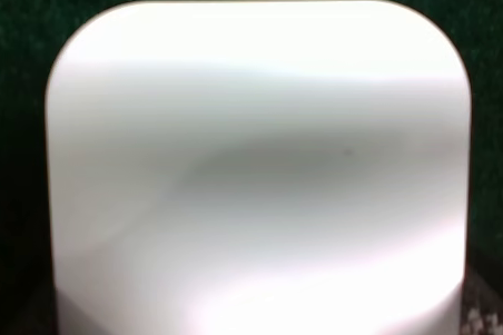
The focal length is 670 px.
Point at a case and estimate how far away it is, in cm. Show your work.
Location: (256, 180)
Edges: (49, 189), (467, 189)
Apparent size = 467 - 49 = 418 px
True size ≈ 5.8 cm
Depth = focal length * true size / apparent size = 670 * 5.8 / 418 = 9.3 cm
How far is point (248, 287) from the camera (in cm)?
9.4
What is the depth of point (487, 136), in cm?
11.9
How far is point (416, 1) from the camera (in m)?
0.113
